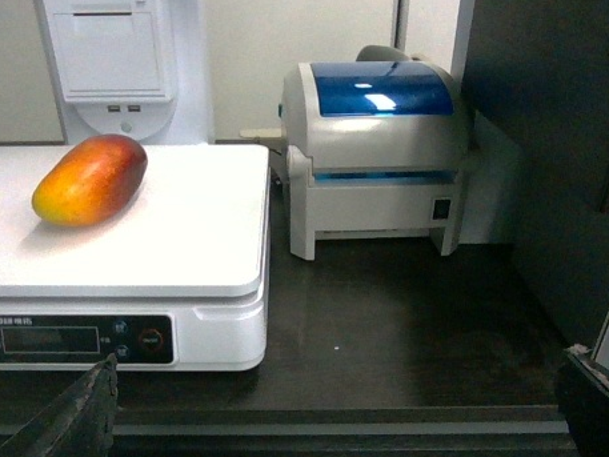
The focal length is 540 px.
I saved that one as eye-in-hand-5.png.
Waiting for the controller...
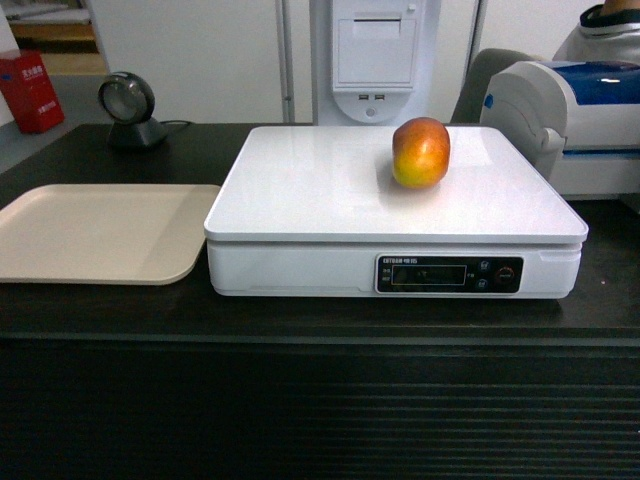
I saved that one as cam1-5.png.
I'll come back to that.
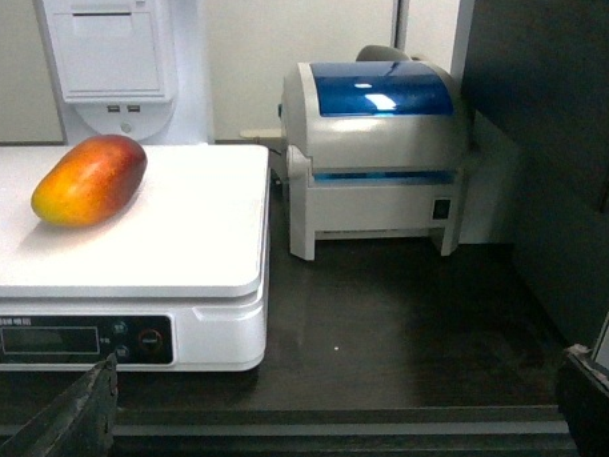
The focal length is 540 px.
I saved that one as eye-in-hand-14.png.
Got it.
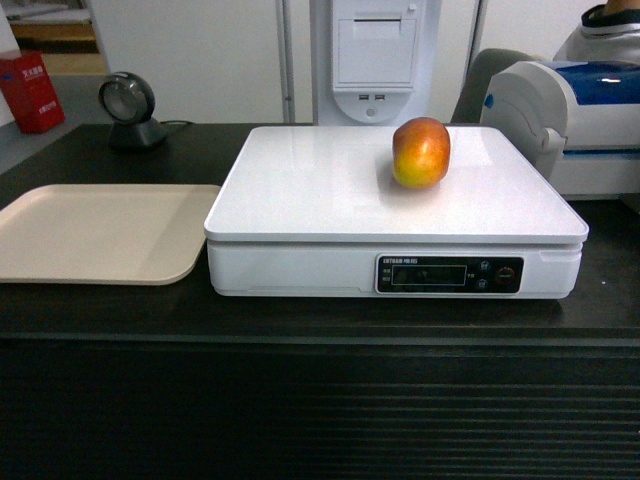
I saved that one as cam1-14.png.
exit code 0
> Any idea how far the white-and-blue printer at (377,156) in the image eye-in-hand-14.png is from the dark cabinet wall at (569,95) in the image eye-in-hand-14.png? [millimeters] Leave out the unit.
203
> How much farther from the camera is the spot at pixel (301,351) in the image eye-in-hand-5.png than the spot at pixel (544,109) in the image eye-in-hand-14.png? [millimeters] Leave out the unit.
80
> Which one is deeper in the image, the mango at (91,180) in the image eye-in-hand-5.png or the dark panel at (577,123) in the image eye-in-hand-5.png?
mango
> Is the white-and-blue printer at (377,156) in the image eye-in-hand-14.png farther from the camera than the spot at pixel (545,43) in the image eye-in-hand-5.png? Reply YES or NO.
YES
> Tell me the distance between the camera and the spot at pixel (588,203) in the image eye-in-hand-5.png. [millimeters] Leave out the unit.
306
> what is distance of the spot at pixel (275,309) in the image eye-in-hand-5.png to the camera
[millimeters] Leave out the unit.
482
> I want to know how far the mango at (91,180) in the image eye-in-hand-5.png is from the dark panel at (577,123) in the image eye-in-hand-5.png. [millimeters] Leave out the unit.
328
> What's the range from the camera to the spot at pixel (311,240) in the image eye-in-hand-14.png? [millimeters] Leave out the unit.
547
